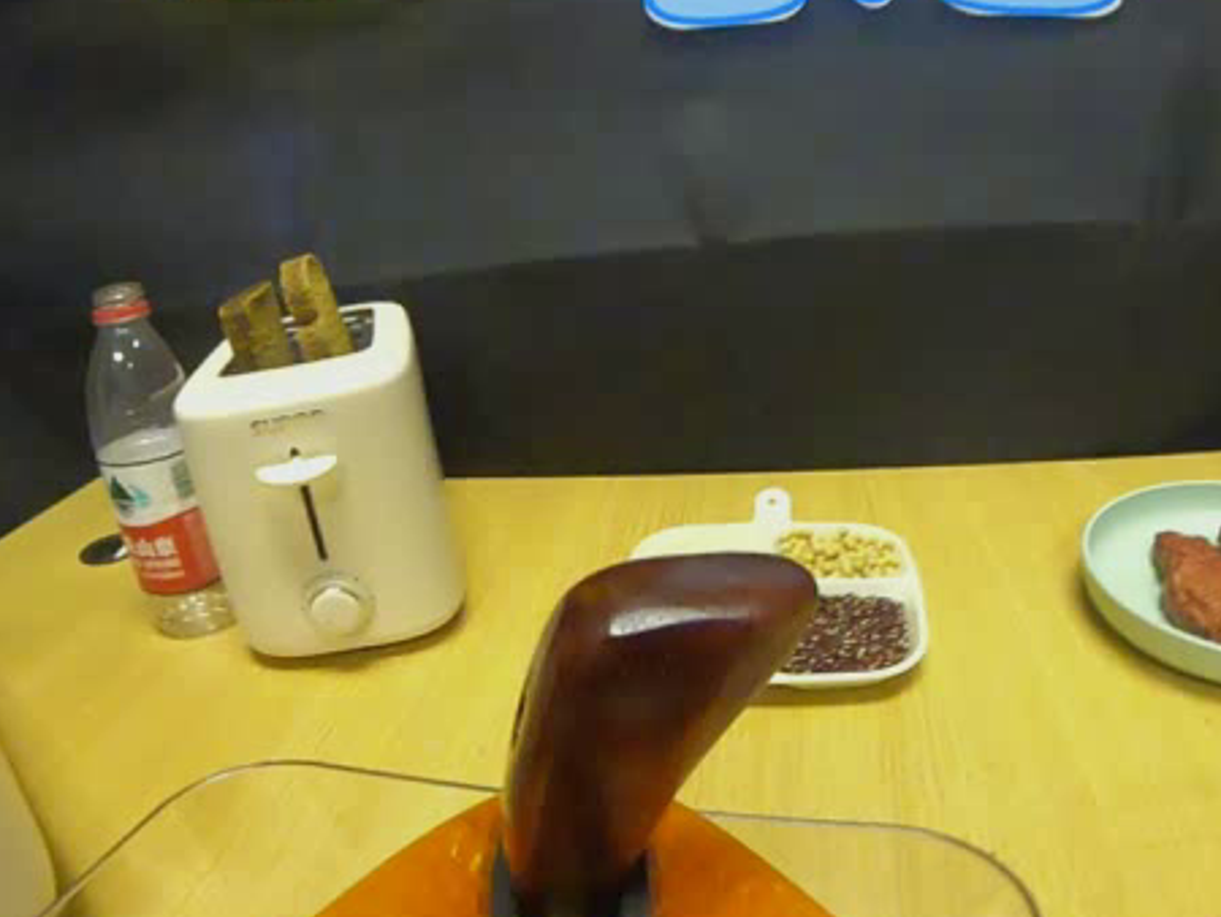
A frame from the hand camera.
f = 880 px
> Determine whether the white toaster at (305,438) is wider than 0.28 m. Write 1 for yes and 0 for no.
0
